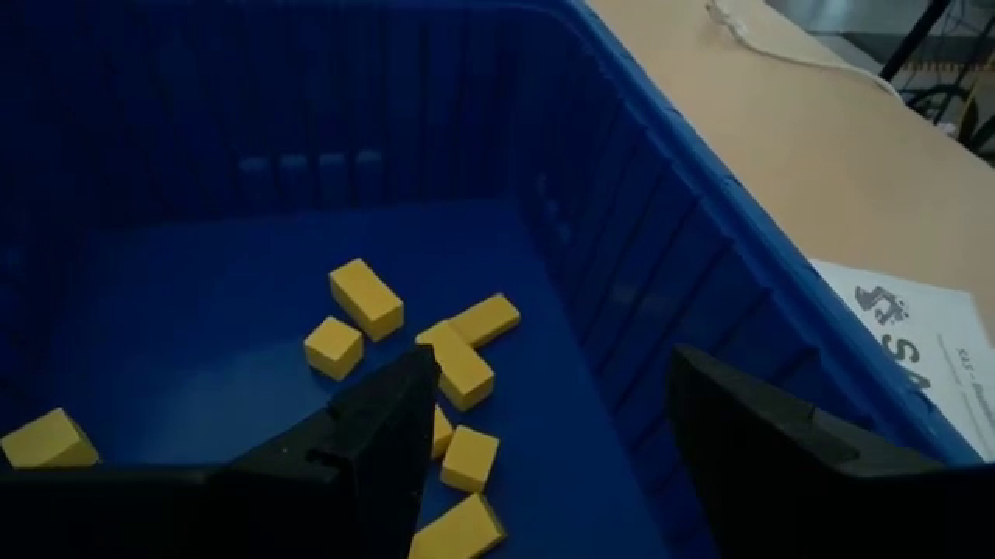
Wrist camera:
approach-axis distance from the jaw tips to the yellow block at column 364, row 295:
0.271 metres.
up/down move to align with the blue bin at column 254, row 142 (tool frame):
Up 0.017 metres.
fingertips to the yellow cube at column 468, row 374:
Left 0.036 metres / down 0.136 metres / forward 0.221 metres.
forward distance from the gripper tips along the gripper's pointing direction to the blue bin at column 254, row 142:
0.335 metres.
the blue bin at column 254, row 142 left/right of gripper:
Left.
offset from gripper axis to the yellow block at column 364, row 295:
Left 0.120 metres / down 0.095 metres.
